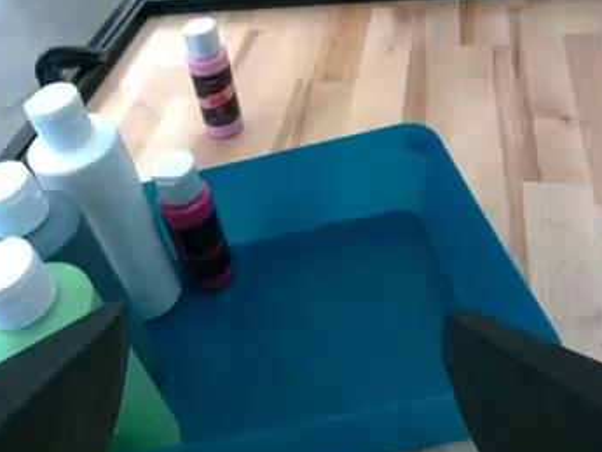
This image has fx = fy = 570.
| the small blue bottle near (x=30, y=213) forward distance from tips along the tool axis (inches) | 5.1 |
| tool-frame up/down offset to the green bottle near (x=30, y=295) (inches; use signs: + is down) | 1.4 |
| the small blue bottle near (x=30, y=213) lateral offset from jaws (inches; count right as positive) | -3.8 |
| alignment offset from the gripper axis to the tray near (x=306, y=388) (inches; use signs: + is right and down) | 1.2, 5.5 |
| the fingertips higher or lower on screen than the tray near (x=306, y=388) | higher |
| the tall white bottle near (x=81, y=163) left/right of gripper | left |
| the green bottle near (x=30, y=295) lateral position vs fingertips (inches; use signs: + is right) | -3.3 |
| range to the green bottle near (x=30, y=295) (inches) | 8.0 |
